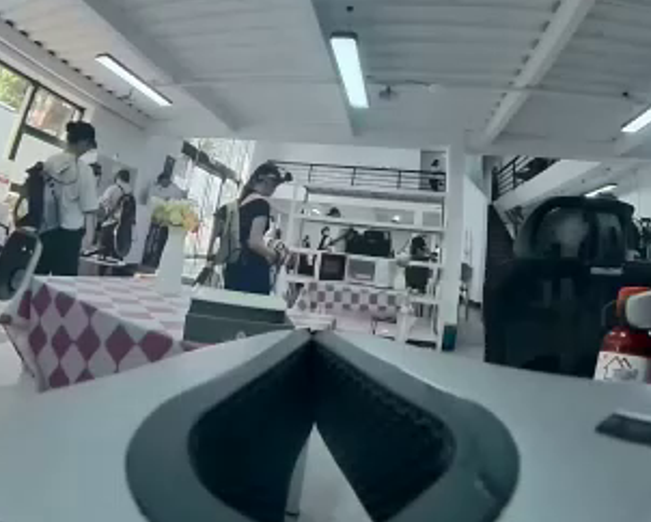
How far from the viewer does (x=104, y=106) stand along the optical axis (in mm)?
3917

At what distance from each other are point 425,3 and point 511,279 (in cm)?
234.3

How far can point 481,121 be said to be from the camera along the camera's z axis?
12.819 ft

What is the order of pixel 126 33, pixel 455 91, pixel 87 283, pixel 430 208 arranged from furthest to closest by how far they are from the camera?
pixel 430 208 → pixel 455 91 → pixel 126 33 → pixel 87 283

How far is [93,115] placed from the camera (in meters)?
3.802

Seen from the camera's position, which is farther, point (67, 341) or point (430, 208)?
point (430, 208)

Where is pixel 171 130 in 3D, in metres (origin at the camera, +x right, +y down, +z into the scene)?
(-2.373, -1.870, 4.368)

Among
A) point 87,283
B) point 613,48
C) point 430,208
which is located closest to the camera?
point 87,283

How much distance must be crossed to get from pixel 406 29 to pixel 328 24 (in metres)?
0.691

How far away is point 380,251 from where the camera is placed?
437.8 centimetres

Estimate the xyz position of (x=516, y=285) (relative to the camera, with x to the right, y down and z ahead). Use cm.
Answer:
(43.0, 7.5, 70.7)

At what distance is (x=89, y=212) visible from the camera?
192.8cm

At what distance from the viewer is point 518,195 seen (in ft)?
16.643

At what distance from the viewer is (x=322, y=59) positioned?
2585 millimetres

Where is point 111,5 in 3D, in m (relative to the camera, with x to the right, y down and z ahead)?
(-2.053, -2.216, 2.045)

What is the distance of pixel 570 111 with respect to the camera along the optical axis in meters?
3.181

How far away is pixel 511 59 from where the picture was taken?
2438 mm

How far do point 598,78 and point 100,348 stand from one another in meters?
4.266

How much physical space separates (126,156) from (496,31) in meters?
5.330

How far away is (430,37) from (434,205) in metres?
2.374

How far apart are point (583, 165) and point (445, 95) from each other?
290.6cm

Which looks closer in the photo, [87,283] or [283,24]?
[87,283]
